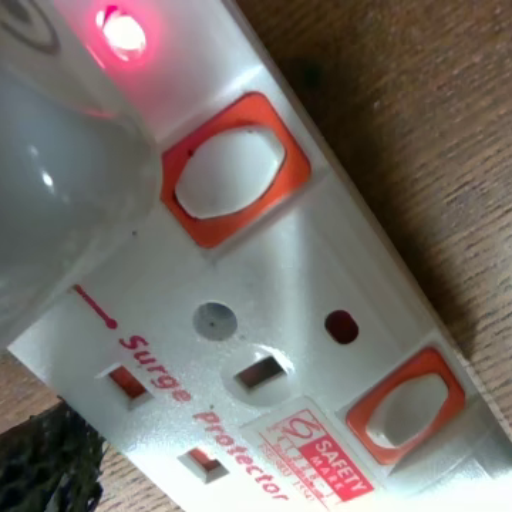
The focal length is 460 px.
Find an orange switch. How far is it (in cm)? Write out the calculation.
Pixel: (417, 400)
Edges: (363, 442), (451, 372)
Span in the image = √((451 - 363)² + (442 - 372)²) = 112 px
Actual span ≈ 2.1 cm
Distance from the camera = focal length × actual span / span in the image = 460 × 2.1 / 112 = 8.6 cm
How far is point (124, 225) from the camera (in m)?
0.05
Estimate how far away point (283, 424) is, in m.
0.09
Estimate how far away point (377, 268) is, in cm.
7.9
